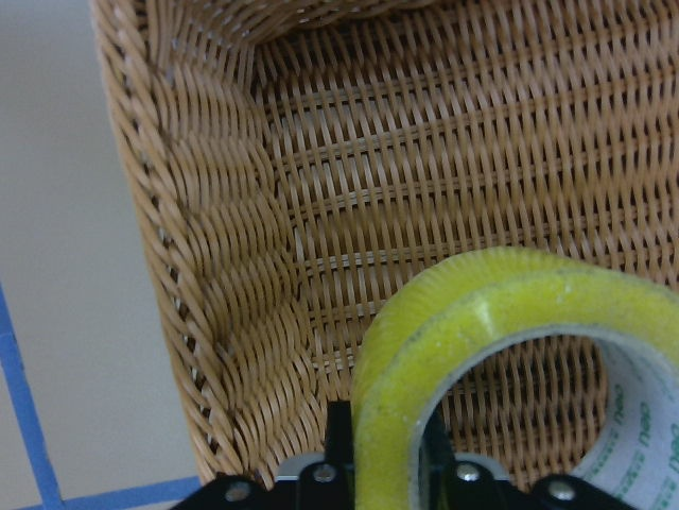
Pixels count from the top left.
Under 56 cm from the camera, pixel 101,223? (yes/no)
yes
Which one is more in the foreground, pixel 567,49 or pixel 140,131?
pixel 140,131
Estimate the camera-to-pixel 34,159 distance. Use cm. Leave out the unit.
22.7
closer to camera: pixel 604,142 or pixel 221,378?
pixel 221,378
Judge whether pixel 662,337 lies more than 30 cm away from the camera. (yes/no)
no
